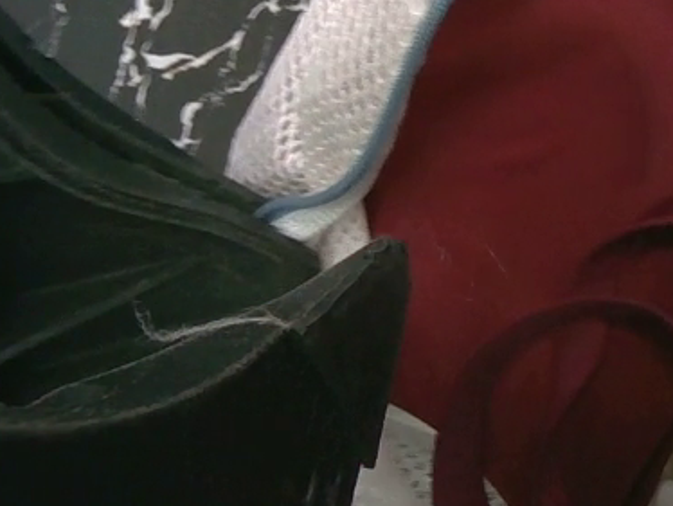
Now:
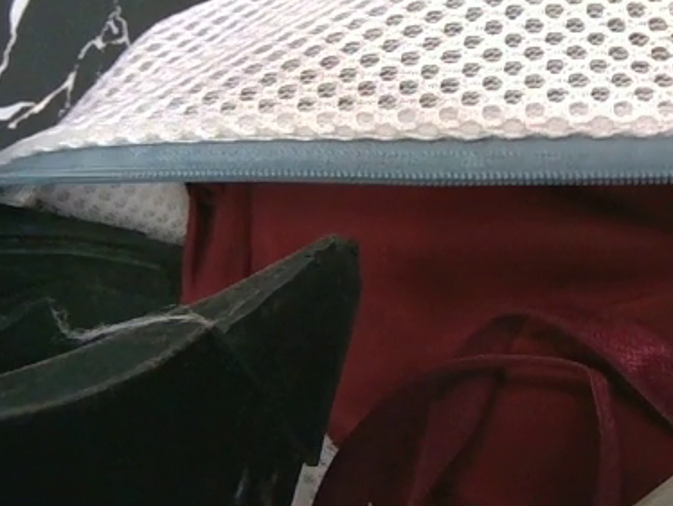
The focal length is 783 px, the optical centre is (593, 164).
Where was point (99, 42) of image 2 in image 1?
[273, 5]
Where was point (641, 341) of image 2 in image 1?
out of view
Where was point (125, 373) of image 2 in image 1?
on the gripper
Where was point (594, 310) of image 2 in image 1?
out of view
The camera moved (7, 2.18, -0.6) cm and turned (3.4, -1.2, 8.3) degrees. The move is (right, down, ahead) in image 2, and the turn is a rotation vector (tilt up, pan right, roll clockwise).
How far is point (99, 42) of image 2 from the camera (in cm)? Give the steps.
Same point in image 1: (273, 5)
Lens distortion: small
Corrected for the turn = (273, 5) rotated by (-3.4, 1.2, -8.3) degrees = (279, 99)
Disparity in x = 279 - 99 = 180 px
Pixels from centre = 279 - 593 = -314 px
Depth = (focal length * move right - pixels from centre * move ahead) / disparity = (783 * 7 - (-314) * (-0.6)) / 180 = (5481 - 188.4) / 180 = 5292.6 / 180 = 29.4 cm
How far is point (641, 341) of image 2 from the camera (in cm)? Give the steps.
Same point in image 1: out of view, so can't triangulate
Depth by eye ~ 15.8 cm
